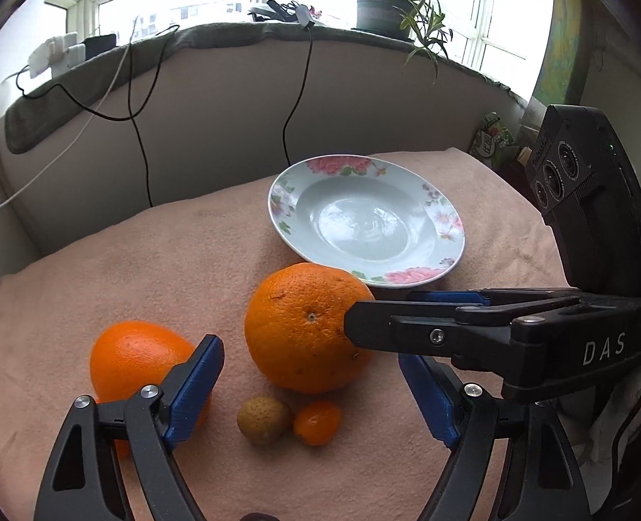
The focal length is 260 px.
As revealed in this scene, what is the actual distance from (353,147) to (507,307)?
1.681 feet

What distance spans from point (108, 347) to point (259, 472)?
0.345ft

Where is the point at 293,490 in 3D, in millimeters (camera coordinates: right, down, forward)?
(-13, 127, 102)

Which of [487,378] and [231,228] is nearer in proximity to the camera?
[487,378]

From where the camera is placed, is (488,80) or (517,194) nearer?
(517,194)

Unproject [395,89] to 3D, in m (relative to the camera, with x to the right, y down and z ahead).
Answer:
(0.161, -0.362, 0.450)

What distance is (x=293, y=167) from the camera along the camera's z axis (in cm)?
25.1

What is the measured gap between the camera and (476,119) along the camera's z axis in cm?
65.3

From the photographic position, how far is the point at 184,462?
102 mm

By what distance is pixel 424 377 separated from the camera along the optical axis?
85 mm

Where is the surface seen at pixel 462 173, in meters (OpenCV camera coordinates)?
(0.239, -0.148, 0.376)

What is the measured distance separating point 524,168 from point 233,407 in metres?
0.96

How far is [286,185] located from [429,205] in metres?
0.15

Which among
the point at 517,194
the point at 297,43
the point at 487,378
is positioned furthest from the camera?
the point at 517,194

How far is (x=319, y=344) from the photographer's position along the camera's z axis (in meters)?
0.12

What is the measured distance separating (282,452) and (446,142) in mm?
817

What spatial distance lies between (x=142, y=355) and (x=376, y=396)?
136 mm

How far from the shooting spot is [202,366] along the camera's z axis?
0.285 ft

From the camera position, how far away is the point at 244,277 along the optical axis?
196mm

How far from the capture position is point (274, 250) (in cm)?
21.9

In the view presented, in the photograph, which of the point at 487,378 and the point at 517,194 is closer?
the point at 487,378

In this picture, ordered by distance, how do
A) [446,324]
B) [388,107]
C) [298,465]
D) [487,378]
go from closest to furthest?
[446,324] → [298,465] → [487,378] → [388,107]

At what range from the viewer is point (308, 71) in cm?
34.4
